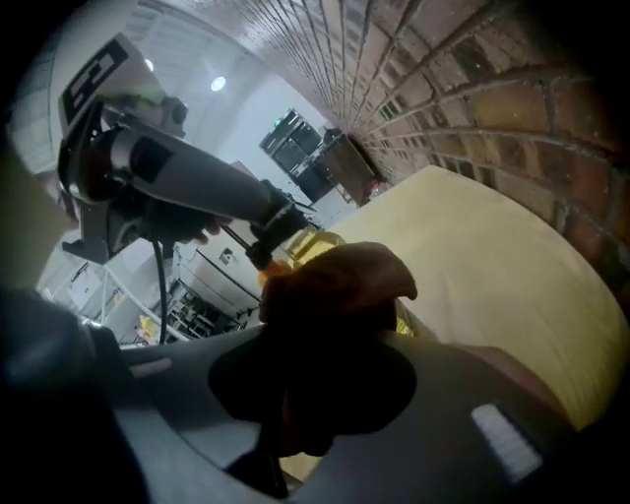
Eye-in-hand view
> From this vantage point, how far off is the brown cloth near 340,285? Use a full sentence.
From the look of it, the brown cloth near 340,285 is 0.096 m from the camera.
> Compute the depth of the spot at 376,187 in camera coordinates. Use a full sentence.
Seen from the camera, the spot at 376,187 lies at a depth of 1.339 m.
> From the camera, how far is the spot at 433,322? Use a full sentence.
Measured from the camera, the spot at 433,322 is 0.126 m away.
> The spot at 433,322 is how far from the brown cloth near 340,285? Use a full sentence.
A string stretched from the brown cloth near 340,285 to the spot at 433,322 would measure 0.129 m.
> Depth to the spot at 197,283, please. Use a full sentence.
Looking through the camera, the spot at 197,283 is about 2.558 m away.
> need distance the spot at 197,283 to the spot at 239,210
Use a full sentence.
The segment joining the spot at 197,283 and the spot at 239,210 has a length of 3.544 m.
